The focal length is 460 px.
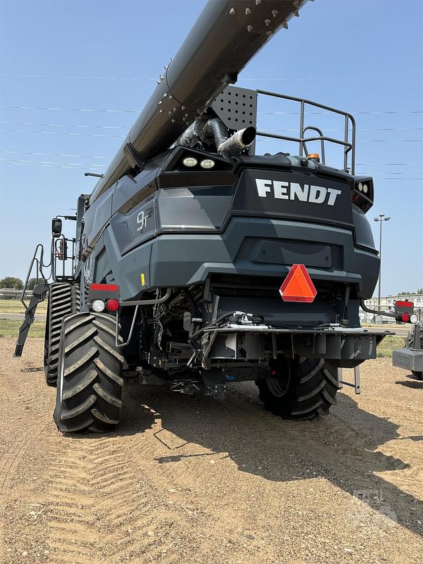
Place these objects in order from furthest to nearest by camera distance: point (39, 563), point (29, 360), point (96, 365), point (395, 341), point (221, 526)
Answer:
point (395, 341)
point (29, 360)
point (96, 365)
point (221, 526)
point (39, 563)

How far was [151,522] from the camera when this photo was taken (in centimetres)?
282

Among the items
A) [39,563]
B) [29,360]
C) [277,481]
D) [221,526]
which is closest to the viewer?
[39,563]

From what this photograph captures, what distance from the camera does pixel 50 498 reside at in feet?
10.2

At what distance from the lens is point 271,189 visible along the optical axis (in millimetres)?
4113

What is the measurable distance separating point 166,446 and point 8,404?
9.27 ft

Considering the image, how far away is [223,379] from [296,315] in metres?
1.01

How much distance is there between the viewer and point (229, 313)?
3.87 m

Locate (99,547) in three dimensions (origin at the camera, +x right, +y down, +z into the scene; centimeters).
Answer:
(-62, 147, 254)

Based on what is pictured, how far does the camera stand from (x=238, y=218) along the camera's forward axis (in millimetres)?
4027

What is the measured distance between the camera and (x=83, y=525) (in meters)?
2.76

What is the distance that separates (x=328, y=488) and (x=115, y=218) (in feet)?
11.6

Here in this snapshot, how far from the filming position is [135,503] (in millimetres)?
3086

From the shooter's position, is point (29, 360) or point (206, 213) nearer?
point (206, 213)

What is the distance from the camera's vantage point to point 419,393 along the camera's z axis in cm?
772

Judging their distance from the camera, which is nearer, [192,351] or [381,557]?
[381,557]

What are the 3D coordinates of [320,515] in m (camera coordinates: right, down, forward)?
(0.72, 1.53, 2.99)

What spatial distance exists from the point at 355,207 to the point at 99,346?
9.64ft

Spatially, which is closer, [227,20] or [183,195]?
[227,20]

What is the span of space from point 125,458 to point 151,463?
252 mm

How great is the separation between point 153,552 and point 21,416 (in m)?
3.47

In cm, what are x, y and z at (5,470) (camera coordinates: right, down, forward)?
(-163, 149, 361)

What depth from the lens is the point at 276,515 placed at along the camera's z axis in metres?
2.98
